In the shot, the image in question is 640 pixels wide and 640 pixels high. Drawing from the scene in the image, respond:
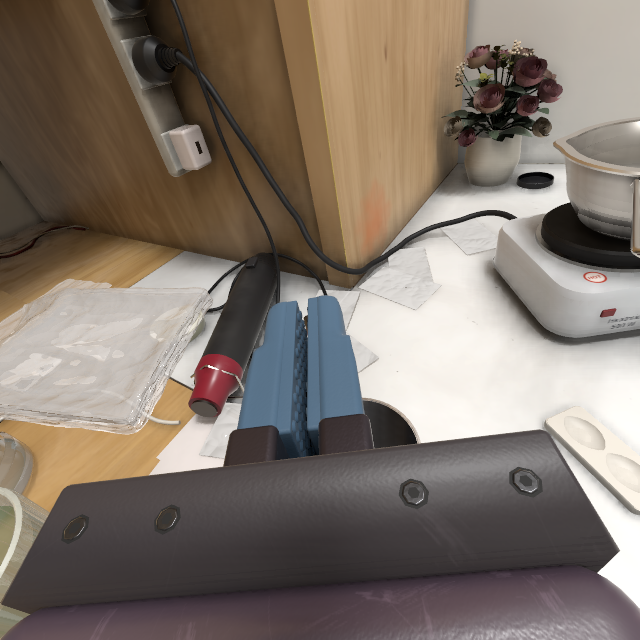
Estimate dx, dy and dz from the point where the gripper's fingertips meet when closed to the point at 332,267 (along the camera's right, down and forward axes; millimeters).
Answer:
(16, -64, 245)

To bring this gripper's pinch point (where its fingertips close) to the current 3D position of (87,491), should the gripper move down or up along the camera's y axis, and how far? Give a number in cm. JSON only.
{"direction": "down", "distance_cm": 2.7}

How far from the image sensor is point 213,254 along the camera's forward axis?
52.9 cm

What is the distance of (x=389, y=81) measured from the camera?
0.36 m

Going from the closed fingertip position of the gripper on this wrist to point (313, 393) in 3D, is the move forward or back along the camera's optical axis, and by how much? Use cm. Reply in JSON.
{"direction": "back", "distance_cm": 4.5}

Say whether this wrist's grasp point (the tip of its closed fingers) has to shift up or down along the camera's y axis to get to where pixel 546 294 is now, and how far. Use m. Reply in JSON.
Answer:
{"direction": "up", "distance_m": 0.028}

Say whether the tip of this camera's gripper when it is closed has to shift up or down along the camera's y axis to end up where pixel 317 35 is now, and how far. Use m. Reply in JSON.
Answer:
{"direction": "up", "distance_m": 0.220}

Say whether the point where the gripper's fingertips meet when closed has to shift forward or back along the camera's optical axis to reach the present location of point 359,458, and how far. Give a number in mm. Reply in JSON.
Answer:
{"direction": "back", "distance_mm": 68}

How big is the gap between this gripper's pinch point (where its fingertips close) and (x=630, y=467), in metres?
0.22

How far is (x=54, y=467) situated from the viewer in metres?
0.29

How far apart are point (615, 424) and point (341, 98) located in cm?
32.7

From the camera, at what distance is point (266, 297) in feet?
1.23

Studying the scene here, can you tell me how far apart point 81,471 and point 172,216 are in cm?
37.2

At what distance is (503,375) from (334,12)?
31.5 centimetres

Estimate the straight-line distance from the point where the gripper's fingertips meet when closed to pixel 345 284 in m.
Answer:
0.28

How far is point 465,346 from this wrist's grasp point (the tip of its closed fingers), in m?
0.22

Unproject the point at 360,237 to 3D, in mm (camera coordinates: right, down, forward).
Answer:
(46, -94, 394)

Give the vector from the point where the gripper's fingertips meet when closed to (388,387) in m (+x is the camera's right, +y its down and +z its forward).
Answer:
(0.060, 0.050, 0.159)

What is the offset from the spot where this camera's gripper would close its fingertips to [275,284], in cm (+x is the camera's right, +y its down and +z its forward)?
(-4.9, -4.8, 27.3)

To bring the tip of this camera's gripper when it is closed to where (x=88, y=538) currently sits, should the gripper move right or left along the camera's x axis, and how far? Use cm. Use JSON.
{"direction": "left", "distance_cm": 3.8}
